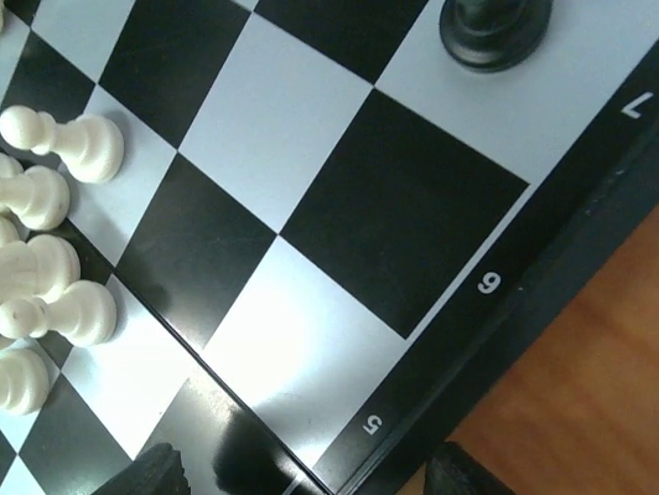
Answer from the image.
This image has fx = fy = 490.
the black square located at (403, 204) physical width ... 33 millimetres.
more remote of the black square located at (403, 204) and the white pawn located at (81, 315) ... The white pawn.
